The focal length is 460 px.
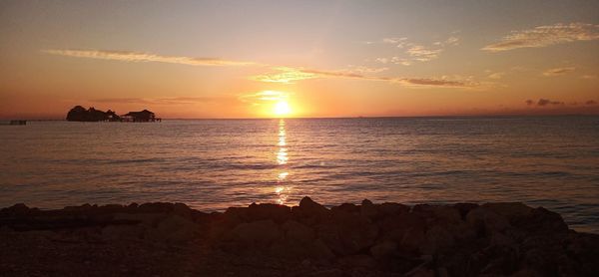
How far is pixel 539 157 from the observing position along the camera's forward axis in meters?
42.0

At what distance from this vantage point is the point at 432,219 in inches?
476

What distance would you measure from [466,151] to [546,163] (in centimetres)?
1336

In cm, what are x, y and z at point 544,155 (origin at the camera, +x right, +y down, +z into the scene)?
(2350, 167, 4362)

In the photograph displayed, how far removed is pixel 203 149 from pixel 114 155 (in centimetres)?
1295

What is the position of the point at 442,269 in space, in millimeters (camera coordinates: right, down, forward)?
(2836, 2599, 9008)

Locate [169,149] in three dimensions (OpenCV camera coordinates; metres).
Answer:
(-16.01, 1.41, 55.91)

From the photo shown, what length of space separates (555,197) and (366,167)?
50.8 ft

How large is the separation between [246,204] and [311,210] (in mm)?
8698

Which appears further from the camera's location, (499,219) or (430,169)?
(430,169)

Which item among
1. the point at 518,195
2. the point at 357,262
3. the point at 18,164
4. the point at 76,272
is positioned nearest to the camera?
the point at 76,272

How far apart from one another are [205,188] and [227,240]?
1516 cm

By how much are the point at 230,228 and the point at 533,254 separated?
22.8ft

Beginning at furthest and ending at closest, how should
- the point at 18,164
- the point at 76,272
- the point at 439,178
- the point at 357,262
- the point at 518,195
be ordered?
the point at 18,164 → the point at 439,178 → the point at 518,195 → the point at 357,262 → the point at 76,272

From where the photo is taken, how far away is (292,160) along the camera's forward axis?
43.8m

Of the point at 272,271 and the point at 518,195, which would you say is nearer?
the point at 272,271

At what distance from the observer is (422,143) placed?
64.5 metres

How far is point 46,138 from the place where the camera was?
76.8 m

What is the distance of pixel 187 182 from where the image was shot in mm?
27984

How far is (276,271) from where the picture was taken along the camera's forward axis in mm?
9086

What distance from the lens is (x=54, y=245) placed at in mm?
9477

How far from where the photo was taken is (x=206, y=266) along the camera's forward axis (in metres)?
8.90

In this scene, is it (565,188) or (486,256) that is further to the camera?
(565,188)
